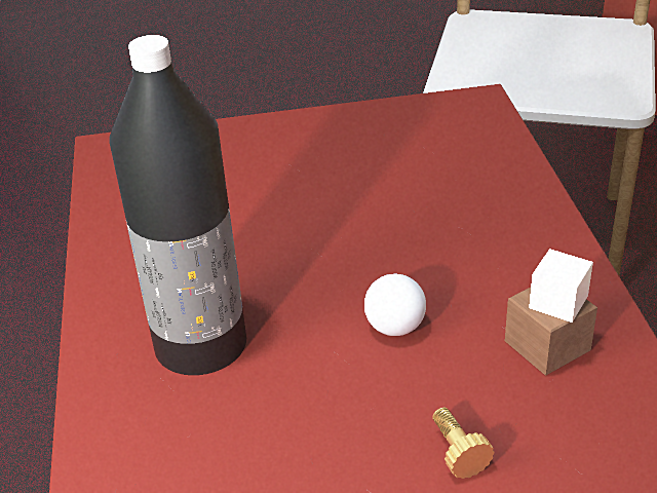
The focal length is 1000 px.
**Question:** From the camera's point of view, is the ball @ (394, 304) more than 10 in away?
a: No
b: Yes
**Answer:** b

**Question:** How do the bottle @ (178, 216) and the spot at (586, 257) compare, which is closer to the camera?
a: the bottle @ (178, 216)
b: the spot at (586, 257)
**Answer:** a

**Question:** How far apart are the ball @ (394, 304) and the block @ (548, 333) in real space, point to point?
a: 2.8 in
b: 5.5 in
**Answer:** b

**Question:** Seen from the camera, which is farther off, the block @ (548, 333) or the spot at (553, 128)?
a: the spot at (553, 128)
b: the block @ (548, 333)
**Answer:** a

